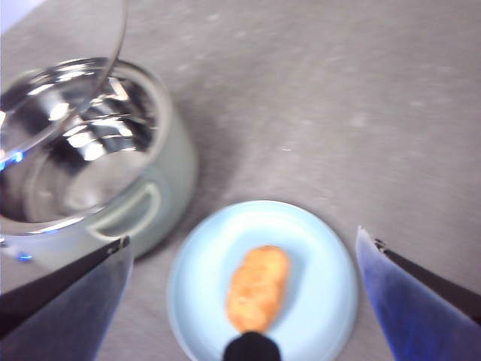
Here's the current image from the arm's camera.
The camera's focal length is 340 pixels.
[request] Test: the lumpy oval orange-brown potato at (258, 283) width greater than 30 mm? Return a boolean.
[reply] True
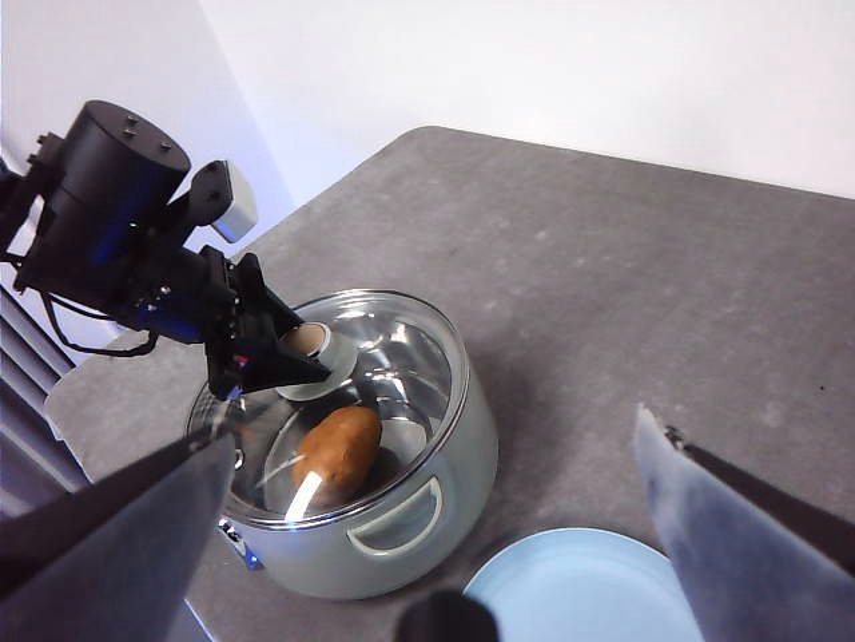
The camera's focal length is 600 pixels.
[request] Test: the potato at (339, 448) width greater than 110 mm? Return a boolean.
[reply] False
